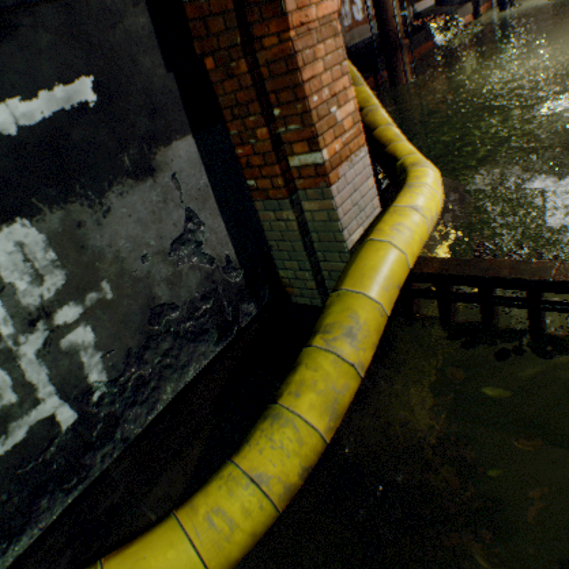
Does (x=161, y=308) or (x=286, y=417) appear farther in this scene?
(x=161, y=308)

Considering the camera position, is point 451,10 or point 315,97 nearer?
point 315,97

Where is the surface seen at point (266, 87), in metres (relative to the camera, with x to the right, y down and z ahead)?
(-0.14, -1.40, 3.02)

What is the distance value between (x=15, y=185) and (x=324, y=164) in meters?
2.02

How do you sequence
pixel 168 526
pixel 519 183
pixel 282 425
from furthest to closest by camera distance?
1. pixel 519 183
2. pixel 282 425
3. pixel 168 526

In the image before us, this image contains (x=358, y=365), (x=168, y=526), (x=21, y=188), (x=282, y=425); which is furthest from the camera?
(x=358, y=365)

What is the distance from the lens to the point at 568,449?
2.87m

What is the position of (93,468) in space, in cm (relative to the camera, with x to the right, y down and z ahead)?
(-120, 114, 264)

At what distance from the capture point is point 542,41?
3593cm

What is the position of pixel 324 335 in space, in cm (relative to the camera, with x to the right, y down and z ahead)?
(24, 33, 296)

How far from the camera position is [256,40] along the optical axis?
2.81 metres

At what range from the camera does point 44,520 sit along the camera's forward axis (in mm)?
2421

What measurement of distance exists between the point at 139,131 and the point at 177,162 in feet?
1.17

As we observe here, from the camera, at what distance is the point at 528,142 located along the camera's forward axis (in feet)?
67.2

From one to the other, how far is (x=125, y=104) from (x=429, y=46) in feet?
92.5

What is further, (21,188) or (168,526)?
(168,526)

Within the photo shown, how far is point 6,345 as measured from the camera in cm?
215

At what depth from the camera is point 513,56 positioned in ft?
104

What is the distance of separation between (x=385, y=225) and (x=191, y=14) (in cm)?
207

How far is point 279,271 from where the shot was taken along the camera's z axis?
384cm

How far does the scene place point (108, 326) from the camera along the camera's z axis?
103 inches

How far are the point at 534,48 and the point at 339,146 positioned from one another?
41.4 metres

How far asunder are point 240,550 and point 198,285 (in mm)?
1676
